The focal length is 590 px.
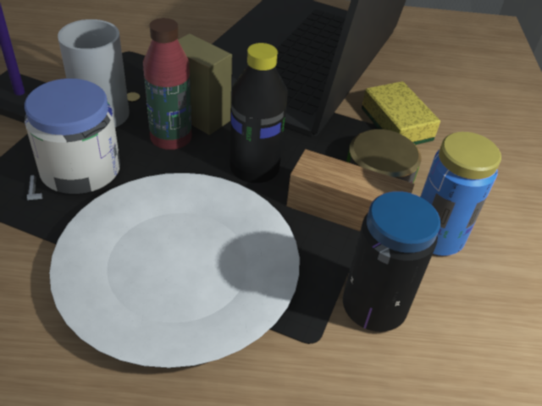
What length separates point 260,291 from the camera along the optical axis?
574 millimetres

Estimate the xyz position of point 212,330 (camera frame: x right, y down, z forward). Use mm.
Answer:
(-54, 116, 540)

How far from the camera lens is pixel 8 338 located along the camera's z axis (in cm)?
53.3

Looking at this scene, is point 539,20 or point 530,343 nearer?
point 530,343

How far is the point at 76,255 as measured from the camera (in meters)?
0.587

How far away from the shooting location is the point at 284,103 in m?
0.634

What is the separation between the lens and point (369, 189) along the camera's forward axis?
2.061 ft

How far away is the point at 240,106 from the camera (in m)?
0.625

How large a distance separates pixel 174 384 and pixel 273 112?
0.950ft

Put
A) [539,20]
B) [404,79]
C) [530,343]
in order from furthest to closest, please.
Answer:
[539,20] → [404,79] → [530,343]

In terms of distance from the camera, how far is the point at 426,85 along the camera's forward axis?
2.841 ft

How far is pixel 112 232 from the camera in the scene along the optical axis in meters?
0.617

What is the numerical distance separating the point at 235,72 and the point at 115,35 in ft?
0.606

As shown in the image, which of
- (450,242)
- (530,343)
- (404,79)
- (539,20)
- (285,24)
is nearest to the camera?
(530,343)

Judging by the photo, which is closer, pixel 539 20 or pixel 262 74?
pixel 262 74

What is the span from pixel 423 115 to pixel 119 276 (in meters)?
0.423

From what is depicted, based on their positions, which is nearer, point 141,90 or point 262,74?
point 262,74

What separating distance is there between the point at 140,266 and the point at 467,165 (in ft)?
1.084

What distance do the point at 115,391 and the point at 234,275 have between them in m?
0.157

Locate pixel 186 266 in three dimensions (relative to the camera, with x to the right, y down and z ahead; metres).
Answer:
(-0.085, 0.063, 0.597)

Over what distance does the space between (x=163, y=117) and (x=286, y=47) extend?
10.90 inches

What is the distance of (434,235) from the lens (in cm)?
47.9

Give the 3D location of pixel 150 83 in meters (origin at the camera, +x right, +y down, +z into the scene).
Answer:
(-0.135, -0.134, 0.663)
